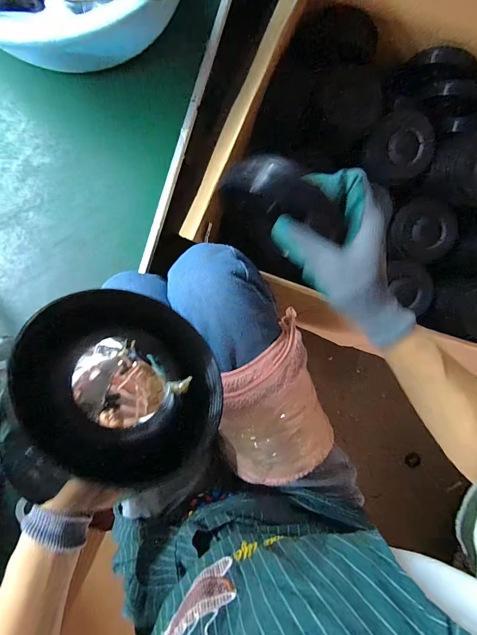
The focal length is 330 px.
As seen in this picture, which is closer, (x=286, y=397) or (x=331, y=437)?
(x=286, y=397)

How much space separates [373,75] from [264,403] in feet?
1.924

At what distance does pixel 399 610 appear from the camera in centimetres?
19.7

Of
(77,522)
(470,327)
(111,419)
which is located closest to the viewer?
(111,419)

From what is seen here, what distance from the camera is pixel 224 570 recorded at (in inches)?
12.39

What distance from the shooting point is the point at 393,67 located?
0.551 m

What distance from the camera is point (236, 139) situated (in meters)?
0.416

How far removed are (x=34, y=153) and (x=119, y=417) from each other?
0.404 m

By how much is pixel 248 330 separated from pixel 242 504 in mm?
225

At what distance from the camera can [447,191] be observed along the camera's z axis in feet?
2.050

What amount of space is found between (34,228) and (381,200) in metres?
0.592

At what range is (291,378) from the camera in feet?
1.188

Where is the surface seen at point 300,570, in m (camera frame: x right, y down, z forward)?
(0.050, 0.204, 0.262)

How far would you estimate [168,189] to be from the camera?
0.448 meters

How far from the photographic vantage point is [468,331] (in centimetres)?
63.1

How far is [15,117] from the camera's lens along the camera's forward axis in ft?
1.391

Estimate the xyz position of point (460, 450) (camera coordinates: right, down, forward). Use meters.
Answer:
(0.227, 0.136, 0.332)

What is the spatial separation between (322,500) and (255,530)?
9.5 cm

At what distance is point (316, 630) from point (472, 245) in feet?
2.134

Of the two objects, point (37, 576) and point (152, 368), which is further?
point (37, 576)

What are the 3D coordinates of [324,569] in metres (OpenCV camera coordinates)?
(0.066, 0.196, 0.252)

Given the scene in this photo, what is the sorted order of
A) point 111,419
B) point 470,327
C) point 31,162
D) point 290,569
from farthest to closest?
point 470,327
point 31,162
point 290,569
point 111,419
